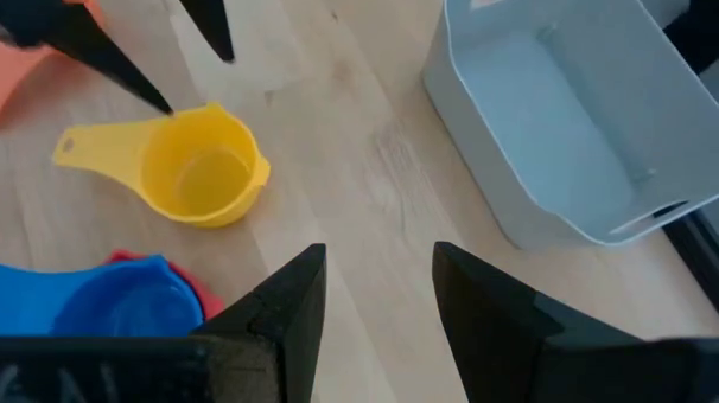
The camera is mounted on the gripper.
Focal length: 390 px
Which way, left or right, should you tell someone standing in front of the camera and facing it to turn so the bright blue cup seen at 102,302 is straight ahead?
right

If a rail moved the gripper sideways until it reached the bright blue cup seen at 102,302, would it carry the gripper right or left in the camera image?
left

